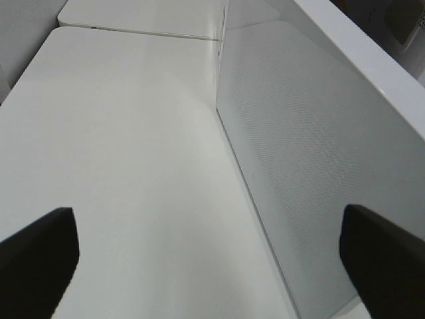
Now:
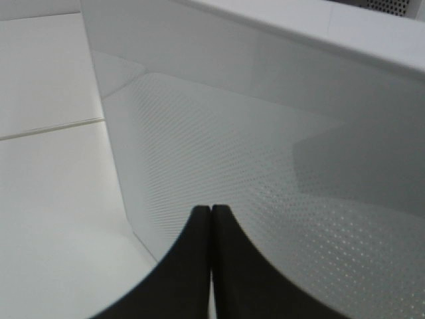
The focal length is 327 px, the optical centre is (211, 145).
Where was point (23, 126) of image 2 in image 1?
[159, 28]
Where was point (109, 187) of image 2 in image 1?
[206, 81]
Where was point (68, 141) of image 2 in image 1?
[186, 46]
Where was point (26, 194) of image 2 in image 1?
[157, 70]
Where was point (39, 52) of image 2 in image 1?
out of view
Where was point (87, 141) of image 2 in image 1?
[198, 50]
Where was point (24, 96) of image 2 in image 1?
[161, 7]
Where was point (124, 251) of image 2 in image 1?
[208, 117]
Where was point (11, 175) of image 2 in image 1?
[149, 56]
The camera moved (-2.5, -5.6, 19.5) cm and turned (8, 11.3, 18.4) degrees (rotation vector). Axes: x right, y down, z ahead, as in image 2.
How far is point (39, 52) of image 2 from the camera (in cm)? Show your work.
Match in image 1: out of view, so can't triangulate
Estimated depth ≈ 74.1 cm
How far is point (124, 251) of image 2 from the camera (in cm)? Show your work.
Match in image 1: (208, 117)
Lens distortion: small
With the camera's turn undone = (208, 117) rotated by (-8, -11.3, -18.4) degrees = (142, 175)
Parallax in y = 175 - 251 = -76 px
Pixels from centre = 175 - 145 = 30 px
Depth = (focal length × move down - pixels from centre × move ahead) / parallax = (327 × (-5.6) - 30 × 19.5) / (-76) = (-1831.2 - 585) / (-76) = -2416.2 / (-76) = 31.8 cm
